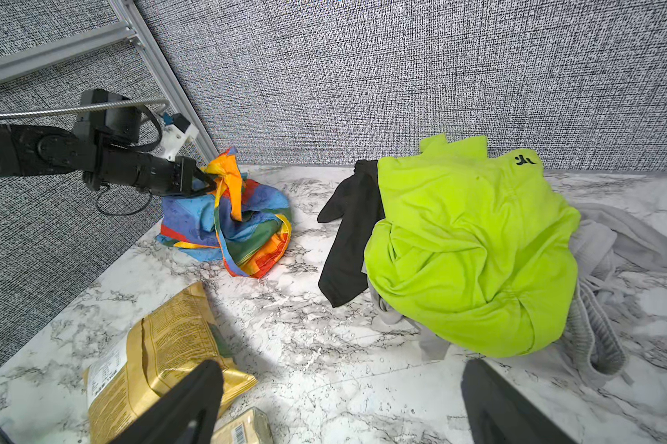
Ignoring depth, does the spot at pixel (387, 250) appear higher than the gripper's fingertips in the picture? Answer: Yes.
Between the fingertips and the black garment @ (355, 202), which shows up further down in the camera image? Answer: In the camera image, the fingertips appear further down.
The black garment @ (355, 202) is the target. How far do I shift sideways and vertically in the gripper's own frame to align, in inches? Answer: Move the gripper 1.1 inches right and 3.9 inches down.
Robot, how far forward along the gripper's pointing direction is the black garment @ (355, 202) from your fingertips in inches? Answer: The black garment @ (355, 202) is 15.7 inches ahead.
